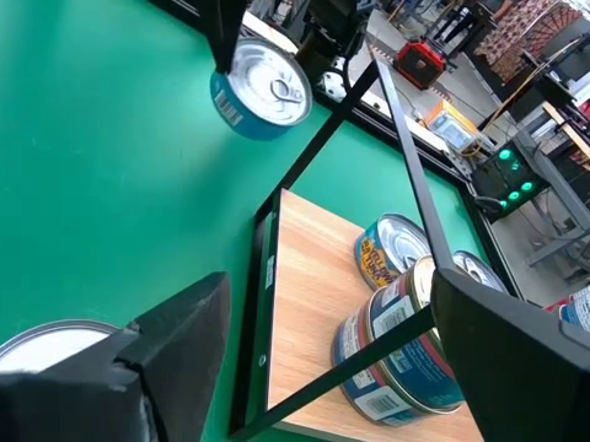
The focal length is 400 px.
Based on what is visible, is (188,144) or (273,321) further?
(188,144)

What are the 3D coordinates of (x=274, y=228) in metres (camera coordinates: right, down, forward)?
(-0.017, 0.006, 0.325)

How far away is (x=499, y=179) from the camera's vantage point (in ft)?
10.739

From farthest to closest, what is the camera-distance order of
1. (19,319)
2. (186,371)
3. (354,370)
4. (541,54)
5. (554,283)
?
(541,54) > (554,283) > (19,319) > (354,370) > (186,371)

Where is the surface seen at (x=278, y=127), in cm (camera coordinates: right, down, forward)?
(-1.3, -7.5, 31.9)

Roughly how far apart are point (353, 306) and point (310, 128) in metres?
0.333

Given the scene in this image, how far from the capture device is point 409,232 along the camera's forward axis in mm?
370

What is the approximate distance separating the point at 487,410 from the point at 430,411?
0.556 ft

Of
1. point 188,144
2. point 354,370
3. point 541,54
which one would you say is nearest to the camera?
point 354,370

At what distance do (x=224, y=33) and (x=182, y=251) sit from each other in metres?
0.166

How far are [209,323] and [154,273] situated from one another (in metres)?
0.223

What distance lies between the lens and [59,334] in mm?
194

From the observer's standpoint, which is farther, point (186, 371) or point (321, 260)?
point (321, 260)

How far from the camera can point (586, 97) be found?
3.685 metres

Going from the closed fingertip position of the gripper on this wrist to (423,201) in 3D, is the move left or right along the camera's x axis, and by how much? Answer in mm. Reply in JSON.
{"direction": "right", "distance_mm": 45}

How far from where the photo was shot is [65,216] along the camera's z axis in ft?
0.917

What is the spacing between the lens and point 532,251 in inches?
121.52

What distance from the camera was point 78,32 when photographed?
422 mm

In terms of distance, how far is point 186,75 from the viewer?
485mm

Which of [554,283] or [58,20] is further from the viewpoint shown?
[554,283]

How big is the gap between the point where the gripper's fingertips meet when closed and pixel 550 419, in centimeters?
5.6

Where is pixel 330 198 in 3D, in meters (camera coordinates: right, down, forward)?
(0.042, -0.027, 0.482)

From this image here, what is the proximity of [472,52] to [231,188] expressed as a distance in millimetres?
4960

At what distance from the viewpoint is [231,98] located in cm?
31.0

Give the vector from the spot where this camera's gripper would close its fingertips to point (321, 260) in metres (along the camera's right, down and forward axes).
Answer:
(0.010, 0.014, 0.212)

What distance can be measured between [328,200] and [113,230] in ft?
0.832

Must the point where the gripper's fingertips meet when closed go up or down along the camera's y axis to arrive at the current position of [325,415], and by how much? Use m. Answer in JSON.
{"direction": "down", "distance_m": 0.096}
